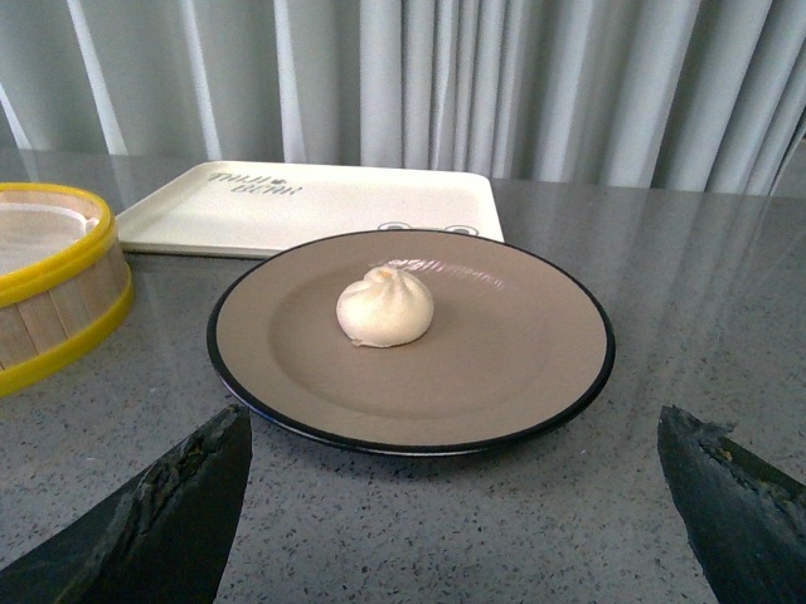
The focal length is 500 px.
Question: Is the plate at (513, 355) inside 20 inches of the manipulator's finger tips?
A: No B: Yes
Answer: B

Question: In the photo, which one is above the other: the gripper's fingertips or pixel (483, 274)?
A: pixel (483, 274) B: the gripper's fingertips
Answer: A

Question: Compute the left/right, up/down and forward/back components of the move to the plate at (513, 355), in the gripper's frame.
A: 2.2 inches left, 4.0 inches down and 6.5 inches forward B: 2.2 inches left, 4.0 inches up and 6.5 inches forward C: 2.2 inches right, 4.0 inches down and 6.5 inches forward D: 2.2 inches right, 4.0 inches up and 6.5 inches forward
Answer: C

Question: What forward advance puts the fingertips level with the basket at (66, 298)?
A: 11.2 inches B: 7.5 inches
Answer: B

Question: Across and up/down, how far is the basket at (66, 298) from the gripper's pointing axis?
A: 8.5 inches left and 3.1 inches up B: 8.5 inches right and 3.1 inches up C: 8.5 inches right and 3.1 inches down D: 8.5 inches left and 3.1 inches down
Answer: D

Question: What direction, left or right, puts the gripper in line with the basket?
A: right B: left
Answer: B

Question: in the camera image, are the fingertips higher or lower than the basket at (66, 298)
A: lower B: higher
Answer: A

